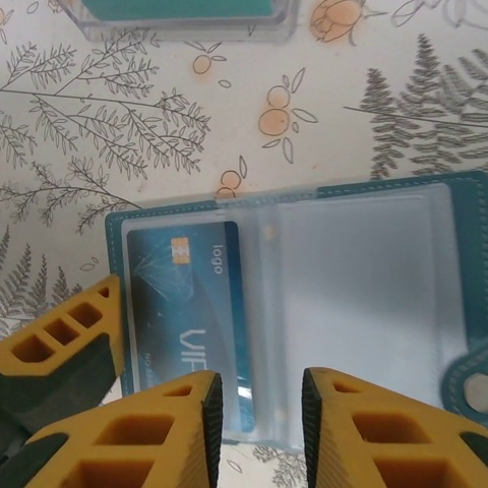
- What is the projected distance from the fingertips to the thin dark blue credit card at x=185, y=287 along the approach direction? Roughly is fine. Reply in plain English.
- Roughly 75 mm ahead of the tips.
- how far the card holder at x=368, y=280 from gripper fingers
Roughly is fine. Reply in plain English.
- Something like 69 mm.
- Compute the lateral displacement of the thin dark blue credit card from the center of the fingertips. Roughly is fine. Reply in plain English.
- It comes to 32 mm to the left.
